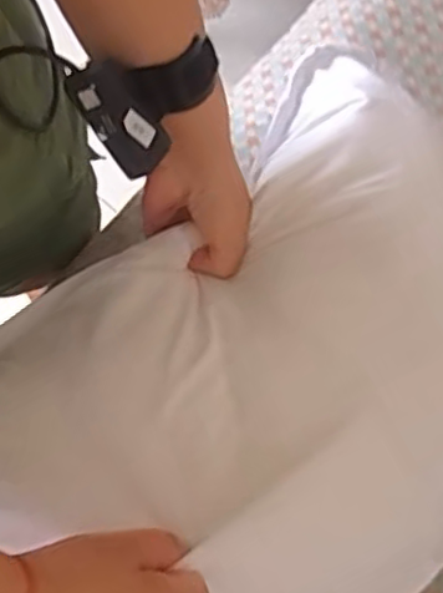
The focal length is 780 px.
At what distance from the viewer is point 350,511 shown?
1.713 feet

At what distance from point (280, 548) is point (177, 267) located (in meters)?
0.19

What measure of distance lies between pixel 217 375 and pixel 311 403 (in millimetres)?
63

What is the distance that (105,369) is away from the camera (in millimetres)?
512

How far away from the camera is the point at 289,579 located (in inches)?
20.64

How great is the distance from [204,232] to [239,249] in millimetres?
28

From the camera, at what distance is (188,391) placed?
1.672ft

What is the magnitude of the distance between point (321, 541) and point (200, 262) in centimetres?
19.8

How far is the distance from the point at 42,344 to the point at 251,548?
7.59 inches

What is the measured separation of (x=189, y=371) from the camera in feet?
1.69

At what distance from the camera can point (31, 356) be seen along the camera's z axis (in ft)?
1.78

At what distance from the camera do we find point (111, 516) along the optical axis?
0.48 meters

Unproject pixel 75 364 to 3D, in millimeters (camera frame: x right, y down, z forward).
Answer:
(-98, 44, 521)

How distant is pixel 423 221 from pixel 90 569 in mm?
296

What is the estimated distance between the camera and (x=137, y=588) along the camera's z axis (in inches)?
16.44

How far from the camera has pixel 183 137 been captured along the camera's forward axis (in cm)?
49.2

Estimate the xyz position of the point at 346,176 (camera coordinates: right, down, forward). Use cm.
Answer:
(8.5, -8.4, 53.1)

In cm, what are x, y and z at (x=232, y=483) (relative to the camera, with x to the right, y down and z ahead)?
(0.5, 11.4, 50.0)
